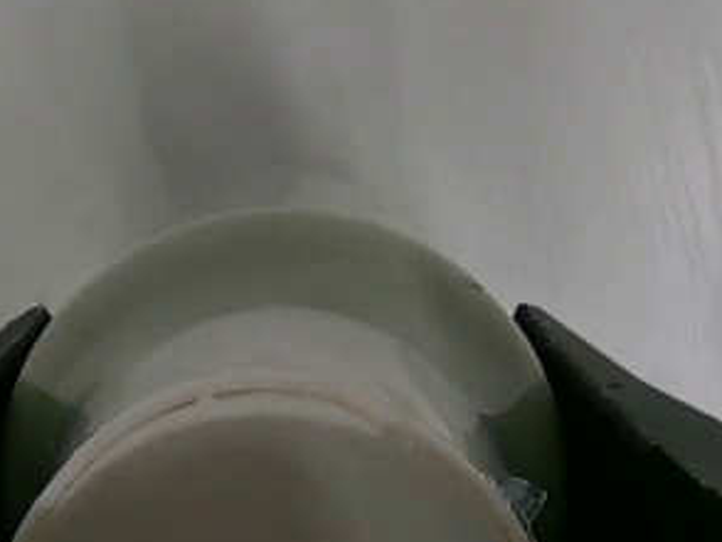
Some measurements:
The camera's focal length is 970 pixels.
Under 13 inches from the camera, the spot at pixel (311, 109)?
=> Yes.
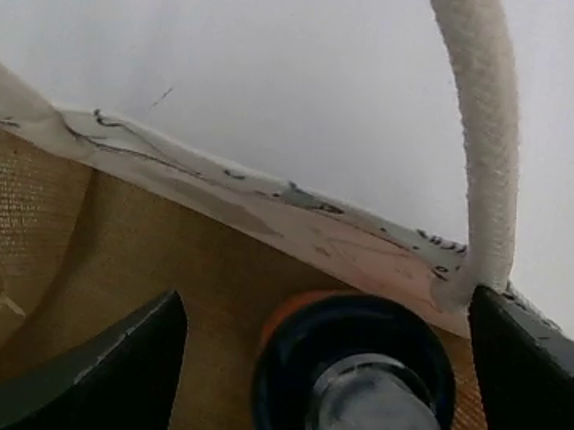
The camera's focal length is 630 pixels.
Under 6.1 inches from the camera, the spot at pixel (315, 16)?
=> No.
